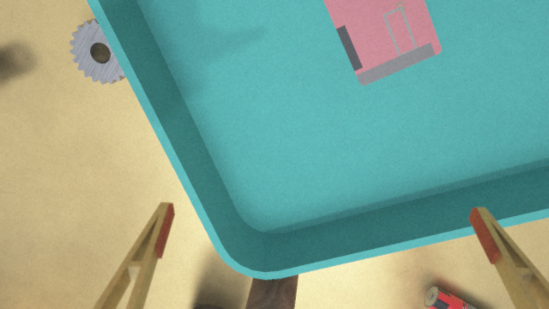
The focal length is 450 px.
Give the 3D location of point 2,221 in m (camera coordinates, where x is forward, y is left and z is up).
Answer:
(0.390, 0.236, -0.058)

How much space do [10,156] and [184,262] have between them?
164mm

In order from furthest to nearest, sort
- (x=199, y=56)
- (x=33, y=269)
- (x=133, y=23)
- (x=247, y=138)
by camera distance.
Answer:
(x=33, y=269)
(x=247, y=138)
(x=199, y=56)
(x=133, y=23)

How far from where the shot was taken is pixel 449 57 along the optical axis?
0.927 feet

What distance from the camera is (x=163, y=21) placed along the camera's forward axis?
0.296 meters

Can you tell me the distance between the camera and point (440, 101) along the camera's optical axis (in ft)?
0.967

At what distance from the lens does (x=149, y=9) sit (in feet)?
0.965

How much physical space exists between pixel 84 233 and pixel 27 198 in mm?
55

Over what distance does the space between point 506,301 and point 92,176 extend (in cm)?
34.4

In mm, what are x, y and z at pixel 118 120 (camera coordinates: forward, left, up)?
(335, 116, 25)

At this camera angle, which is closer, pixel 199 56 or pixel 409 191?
pixel 199 56

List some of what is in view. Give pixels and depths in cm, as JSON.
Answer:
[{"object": "card", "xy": [383, 35], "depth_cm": 28.1}, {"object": "cylinder", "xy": [273, 293], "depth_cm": 31.9}, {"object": "gear", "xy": [95, 54], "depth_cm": 29.9}, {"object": "tray", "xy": [332, 138], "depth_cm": 31.5}]

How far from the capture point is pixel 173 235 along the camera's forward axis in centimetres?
37.3

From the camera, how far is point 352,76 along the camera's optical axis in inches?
11.63

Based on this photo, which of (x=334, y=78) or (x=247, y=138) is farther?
(x=247, y=138)

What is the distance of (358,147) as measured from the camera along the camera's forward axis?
31.6 cm

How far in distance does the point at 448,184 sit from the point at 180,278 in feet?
0.768

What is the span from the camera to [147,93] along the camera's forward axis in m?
0.271
